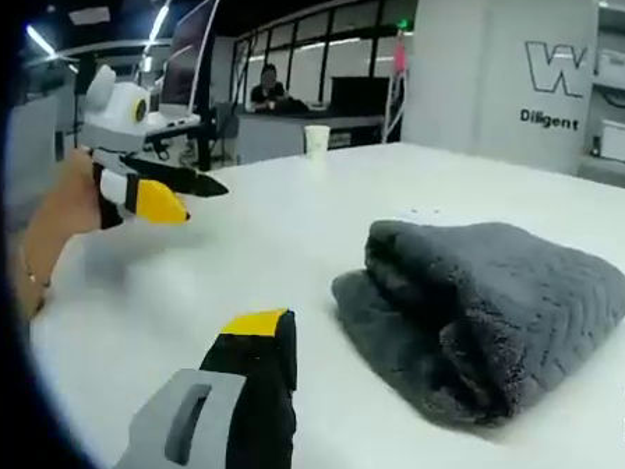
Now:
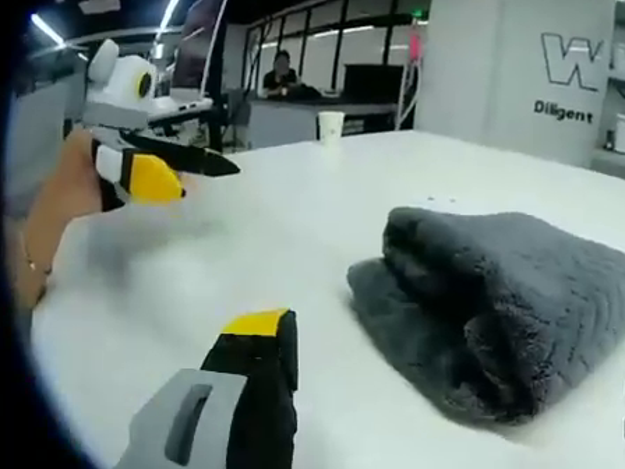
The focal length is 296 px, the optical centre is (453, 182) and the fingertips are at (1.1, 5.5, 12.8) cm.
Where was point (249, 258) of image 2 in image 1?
[239, 271]
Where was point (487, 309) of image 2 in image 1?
[460, 315]
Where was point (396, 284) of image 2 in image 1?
[378, 293]
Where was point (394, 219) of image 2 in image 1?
[374, 233]
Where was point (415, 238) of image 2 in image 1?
[394, 250]
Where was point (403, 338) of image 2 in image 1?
[385, 345]
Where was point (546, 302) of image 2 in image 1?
[516, 308]
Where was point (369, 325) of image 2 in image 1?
[352, 334]
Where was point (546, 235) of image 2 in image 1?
[523, 243]
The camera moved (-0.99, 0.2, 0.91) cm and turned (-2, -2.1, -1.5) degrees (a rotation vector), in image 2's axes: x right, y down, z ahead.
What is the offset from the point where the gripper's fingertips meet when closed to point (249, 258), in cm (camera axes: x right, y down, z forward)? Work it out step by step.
Same point in image 1: (239, 271)
Lens distortion: too large to triangulate
Estimated depth: about 23.2 cm
Right of the camera: about -20.0 cm
Down from the camera: about 7.5 cm
From the fingertips = (right, down, depth) - fingertips = (-20.0, 7.5, 23.2) - (1.1, 5.5, 12.8) = (-21.1, 2.0, 10.4) cm
If I closed now, would that point be between the fingertips? no
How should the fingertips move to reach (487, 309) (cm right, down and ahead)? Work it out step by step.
Same point in image 1: (460, 315)
Lens distortion: too large to triangulate
Estimated depth: about 13.9 cm
Right of the camera: about 1.7 cm
Down from the camera: about 6.4 cm
From the fingertips = (right, down, depth) - fingertips = (1.7, 6.4, 13.9) - (1.1, 5.5, 12.8) = (0.6, 0.9, 1.1) cm
If I closed now, would that point be between the fingertips? maybe
